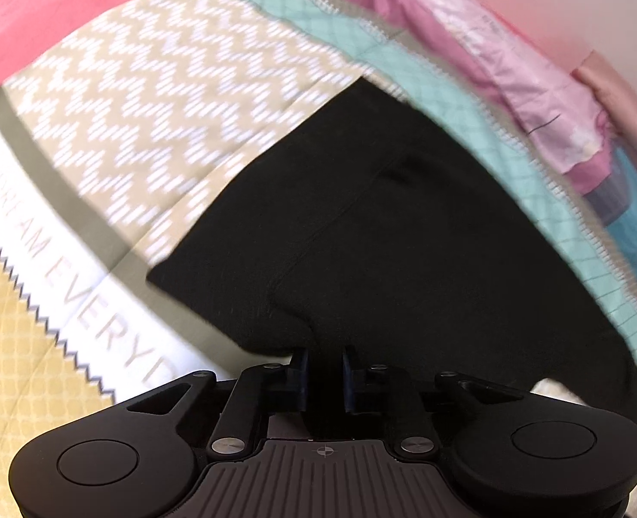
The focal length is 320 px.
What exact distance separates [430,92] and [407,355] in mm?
265

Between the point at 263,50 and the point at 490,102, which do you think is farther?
the point at 490,102

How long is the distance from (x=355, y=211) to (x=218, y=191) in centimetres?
9.6

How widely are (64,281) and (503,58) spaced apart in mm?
904

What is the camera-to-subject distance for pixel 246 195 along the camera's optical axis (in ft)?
0.683

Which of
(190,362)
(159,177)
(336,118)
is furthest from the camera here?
(336,118)

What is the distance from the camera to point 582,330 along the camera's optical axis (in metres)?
0.257

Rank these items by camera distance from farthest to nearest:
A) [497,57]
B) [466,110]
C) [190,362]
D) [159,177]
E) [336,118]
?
[497,57], [466,110], [336,118], [159,177], [190,362]

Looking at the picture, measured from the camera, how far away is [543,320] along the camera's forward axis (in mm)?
248

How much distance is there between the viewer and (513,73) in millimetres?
584

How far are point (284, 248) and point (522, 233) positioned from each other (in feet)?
0.762

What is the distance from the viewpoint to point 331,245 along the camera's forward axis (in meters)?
0.210

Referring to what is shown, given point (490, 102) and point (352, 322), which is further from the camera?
point (490, 102)

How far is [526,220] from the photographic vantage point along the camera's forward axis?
277 mm

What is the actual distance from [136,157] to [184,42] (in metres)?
0.144

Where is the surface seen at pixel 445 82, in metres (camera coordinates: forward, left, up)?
(0.308, -0.145, 0.204)

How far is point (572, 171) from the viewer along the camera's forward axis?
24.70 inches

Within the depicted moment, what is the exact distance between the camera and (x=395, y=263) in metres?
0.220

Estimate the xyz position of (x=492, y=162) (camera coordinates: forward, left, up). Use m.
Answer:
(0.296, -0.185, 0.105)

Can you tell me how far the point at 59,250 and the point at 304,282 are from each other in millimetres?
158

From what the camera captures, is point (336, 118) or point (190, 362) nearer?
point (190, 362)

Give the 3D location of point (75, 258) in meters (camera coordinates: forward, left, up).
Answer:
(0.151, 0.145, 0.002)

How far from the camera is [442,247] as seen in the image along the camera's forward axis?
238 millimetres
